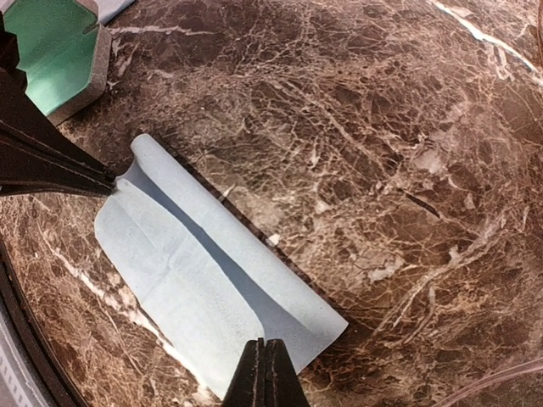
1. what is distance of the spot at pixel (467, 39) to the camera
approx. 0.108 m
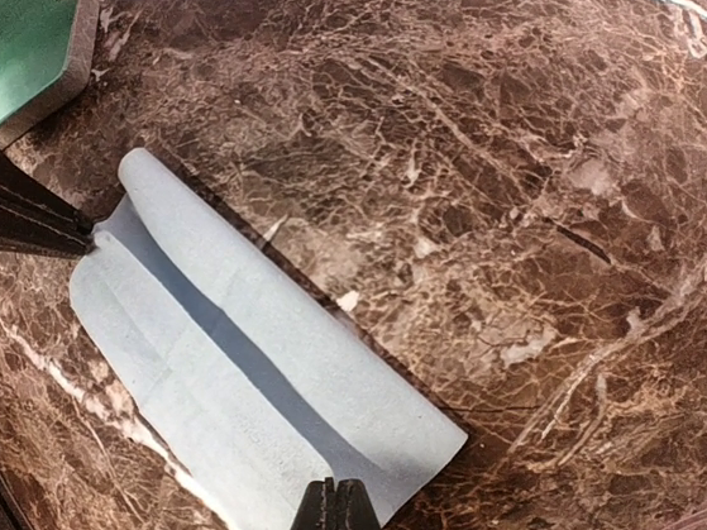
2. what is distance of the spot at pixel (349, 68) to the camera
approx. 0.127 m
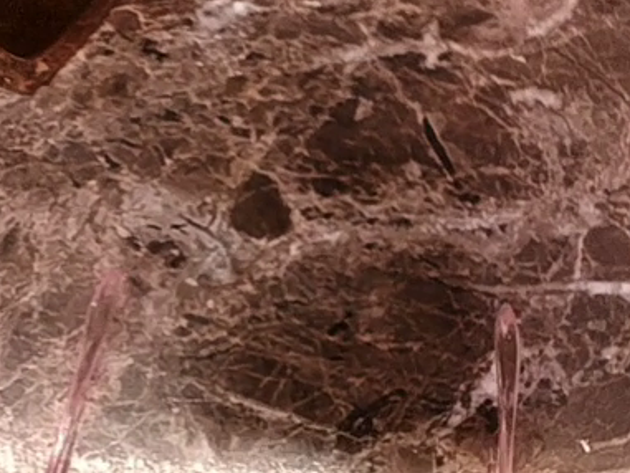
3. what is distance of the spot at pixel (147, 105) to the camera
approx. 0.146 m
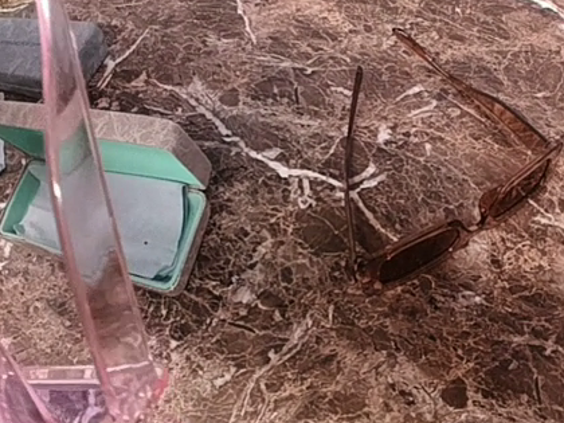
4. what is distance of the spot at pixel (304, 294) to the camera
approx. 0.263 m
